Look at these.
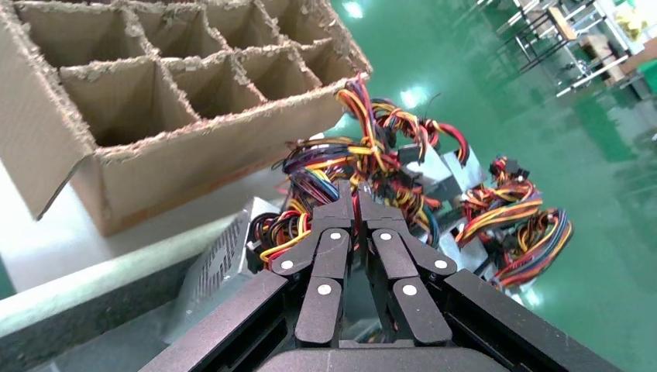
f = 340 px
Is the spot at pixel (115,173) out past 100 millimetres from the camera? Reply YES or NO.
YES
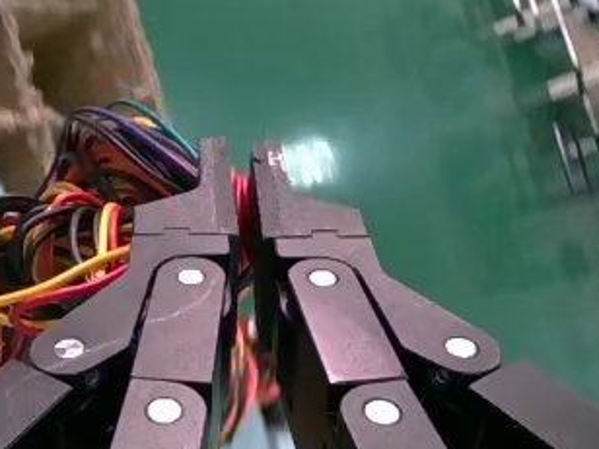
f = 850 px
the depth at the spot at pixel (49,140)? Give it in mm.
about 546 millimetres
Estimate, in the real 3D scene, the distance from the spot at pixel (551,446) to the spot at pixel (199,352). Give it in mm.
about 38 millimetres
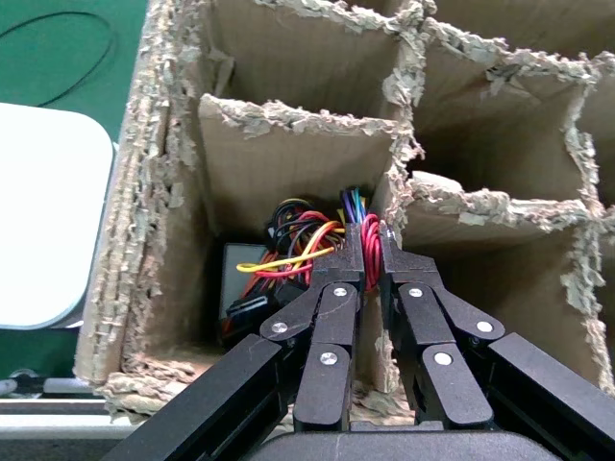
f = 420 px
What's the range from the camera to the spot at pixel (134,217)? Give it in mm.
about 141 millimetres
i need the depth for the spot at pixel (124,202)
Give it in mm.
about 139 millimetres
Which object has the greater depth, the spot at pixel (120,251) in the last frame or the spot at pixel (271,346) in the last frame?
the spot at pixel (120,251) in the last frame
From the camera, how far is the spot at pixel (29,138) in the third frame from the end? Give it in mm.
about 297 millimetres
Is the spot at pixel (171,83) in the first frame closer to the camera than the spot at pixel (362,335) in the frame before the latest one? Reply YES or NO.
NO
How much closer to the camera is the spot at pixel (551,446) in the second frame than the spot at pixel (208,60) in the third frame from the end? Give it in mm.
306 millimetres
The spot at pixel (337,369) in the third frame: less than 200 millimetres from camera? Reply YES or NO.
YES
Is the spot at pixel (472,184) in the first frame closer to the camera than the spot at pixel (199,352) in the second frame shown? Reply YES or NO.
NO
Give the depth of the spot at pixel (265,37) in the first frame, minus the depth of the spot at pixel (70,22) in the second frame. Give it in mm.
-121 millimetres
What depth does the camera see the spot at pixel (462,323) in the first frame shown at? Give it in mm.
about 91 millimetres
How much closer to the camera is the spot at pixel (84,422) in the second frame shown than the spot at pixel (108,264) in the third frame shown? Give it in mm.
38 millimetres
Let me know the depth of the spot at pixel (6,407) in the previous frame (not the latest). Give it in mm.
about 90 millimetres
